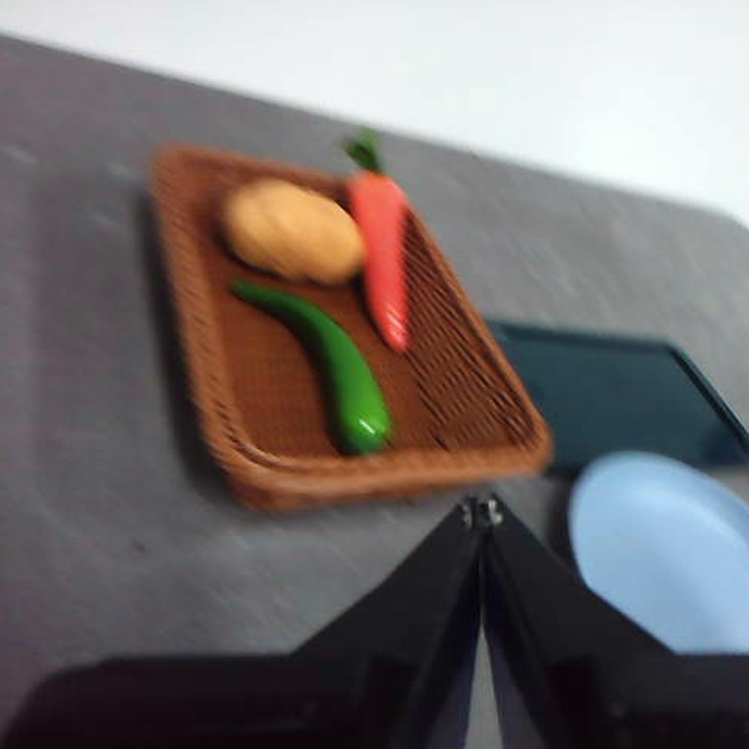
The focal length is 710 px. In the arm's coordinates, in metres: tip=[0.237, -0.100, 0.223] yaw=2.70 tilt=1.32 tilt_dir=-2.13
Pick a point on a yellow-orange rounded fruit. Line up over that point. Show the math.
Yellow-orange rounded fruit: pixel (294, 230)
Going straight down, the gripper lands: below the picture
Error right in the picture ≈ -0.072 m
Error up in the picture ≈ 0.342 m
Picture right, in the arm's axes = (cos(yaw), sin(yaw)) = (cos(2.70), sin(2.70)) = (-0.904, 0.427)
Picture up, in the arm's axes = (-sin(yaw), cos(yaw)) = (-0.427, -0.904)
Move = error right * picture right + error up * picture up = -0.072 * (-0.904, 0.427) + 0.342 * (-0.427, -0.904) = (-0.081, -0.340) m
Target = tip + move = (0.237, -0.100) + (-0.081, -0.340) = (0.156, -0.440) m
Distance to move = sqrt((-0.081)^2 + (-0.340)^2) = 0.350 m
Lined up to begin with (within 0.02 m)? 0.350 >= 0.02, so no
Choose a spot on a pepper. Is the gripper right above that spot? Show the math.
Pepper: pixel (350, 375)
Going straight down, the gripper lands: below the picture
Error right in the picture ≈ -0.011 m
Error up in the picture ≈ 0.240 m
Picture right, in the arm's axes = (cos(yaw), sin(yaw)) = (cos(2.70), sin(2.70)) = (-0.904, 0.427)
Picture up, in the arm's axes = (-sin(yaw), cos(yaw)) = (-0.427, -0.904)
Move = error right * picture right + error up * picture up = -0.011 * (-0.904, 0.427) + 0.240 * (-0.427, -0.904) = (-0.093, -0.222) m
Target = tip + move = (0.237, -0.100) + (-0.093, -0.222) = (0.144, -0.322) m
Distance to move = sqrt((-0.093)^2 + (-0.222)^2) = 0.241 m
Lined up (within 0.02 m)? 0.241 >= 0.02, so no
